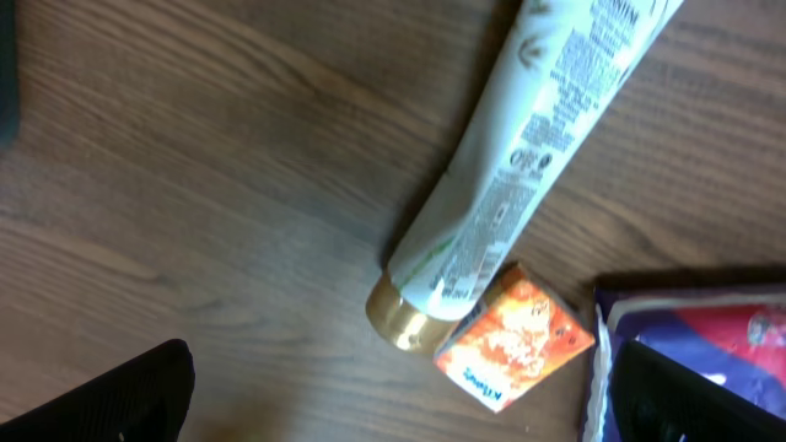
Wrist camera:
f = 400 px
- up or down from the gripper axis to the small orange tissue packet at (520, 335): Down.
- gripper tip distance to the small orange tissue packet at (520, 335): 13.8 cm.
